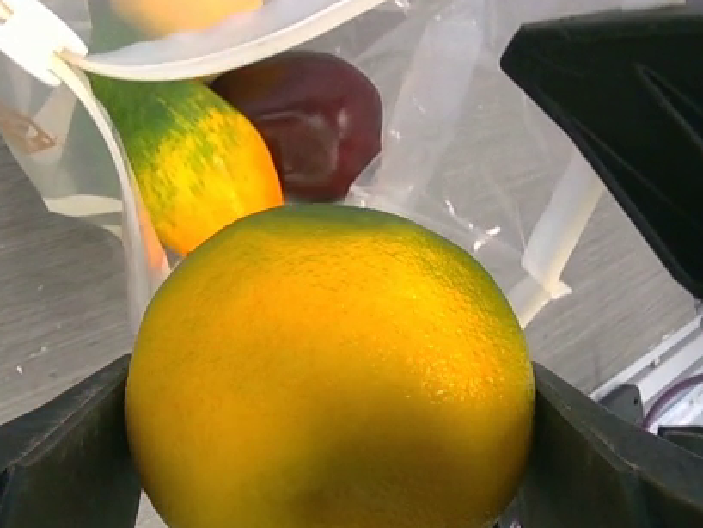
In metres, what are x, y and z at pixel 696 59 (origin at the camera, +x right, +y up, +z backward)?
(0.073, 0.043, -0.146)

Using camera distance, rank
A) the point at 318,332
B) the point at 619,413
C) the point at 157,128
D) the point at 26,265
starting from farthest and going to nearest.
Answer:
the point at 619,413, the point at 26,265, the point at 157,128, the point at 318,332

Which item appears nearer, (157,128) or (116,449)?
(116,449)

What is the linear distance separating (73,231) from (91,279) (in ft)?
0.08

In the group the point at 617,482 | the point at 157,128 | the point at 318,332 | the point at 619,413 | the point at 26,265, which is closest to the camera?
the point at 617,482

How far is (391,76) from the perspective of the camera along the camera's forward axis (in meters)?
0.42

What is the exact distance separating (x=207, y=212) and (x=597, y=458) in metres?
0.21

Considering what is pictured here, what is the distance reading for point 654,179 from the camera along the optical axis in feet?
0.52

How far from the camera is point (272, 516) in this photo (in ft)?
0.34

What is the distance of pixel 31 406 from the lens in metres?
0.29

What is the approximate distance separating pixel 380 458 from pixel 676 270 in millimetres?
95

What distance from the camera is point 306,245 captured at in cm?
11.2

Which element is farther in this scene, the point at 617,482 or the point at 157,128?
the point at 157,128

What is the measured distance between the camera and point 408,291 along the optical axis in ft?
0.36

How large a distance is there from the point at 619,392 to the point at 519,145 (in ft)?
0.75

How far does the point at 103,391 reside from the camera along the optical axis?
0.12m

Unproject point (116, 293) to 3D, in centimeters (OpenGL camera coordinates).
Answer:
(-11.2, -1.4, -31.6)

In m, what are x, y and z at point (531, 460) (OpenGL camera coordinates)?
(0.032, -0.035, -0.119)

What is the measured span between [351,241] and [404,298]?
0.53 inches

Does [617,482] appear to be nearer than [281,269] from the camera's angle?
Yes

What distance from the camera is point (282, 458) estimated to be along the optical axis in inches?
4.04

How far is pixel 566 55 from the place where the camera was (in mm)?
167

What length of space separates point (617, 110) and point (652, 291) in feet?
1.68
